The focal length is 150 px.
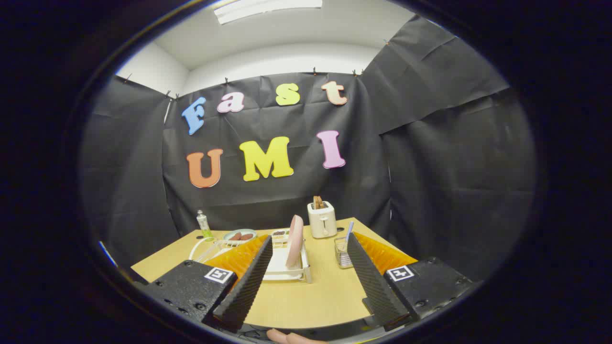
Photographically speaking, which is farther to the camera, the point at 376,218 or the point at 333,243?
the point at 376,218

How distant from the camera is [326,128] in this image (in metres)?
1.11

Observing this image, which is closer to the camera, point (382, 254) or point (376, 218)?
point (382, 254)

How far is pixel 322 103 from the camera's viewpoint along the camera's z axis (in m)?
1.12

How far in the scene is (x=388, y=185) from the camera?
112.5 cm

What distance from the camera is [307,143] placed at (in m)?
1.09

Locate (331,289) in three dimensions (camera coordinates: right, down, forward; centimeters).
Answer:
(5.7, 36.2, 30.7)

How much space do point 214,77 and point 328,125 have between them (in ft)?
4.29

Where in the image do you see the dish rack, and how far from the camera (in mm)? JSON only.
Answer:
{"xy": [284, 271], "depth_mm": 352}

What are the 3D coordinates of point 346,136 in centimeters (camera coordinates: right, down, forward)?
(27.7, -34.2, 111.5)

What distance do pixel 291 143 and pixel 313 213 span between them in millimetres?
607

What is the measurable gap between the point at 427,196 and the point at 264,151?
1.12 m

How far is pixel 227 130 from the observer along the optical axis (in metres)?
0.97

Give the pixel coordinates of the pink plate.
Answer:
(295,240)

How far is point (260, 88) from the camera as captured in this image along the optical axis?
103.4 centimetres

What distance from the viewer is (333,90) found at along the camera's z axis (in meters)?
1.14

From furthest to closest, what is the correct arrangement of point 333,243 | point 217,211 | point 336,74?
point 336,74 > point 217,211 > point 333,243

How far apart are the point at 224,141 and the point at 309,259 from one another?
1.00 m

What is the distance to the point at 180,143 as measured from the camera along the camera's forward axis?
881mm
